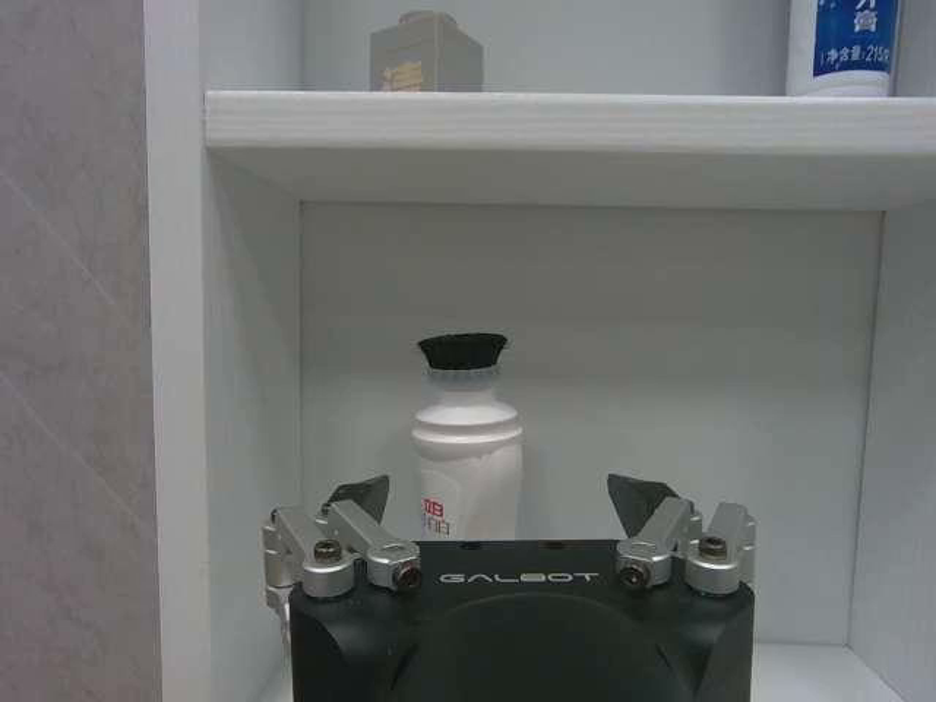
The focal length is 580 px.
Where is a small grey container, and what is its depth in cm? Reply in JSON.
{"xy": [426, 60], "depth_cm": 20.9}
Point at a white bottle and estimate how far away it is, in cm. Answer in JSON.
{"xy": [465, 461], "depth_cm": 19.5}
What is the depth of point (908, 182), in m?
0.202
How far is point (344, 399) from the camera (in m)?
0.281
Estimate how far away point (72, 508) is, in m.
0.298
